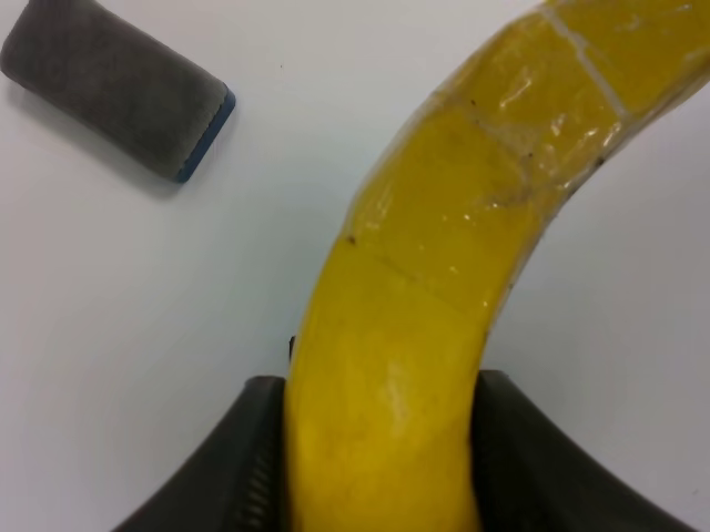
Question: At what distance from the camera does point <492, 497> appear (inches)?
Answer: about 4.1 inches

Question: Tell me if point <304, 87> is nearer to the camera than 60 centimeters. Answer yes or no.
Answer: yes

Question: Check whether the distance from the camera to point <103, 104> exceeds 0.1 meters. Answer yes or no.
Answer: yes

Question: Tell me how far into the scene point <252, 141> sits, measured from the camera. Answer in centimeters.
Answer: about 33.4 centimeters

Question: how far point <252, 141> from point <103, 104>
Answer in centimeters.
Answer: about 7.4 centimeters

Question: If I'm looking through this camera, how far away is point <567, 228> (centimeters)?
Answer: about 30.9 centimeters

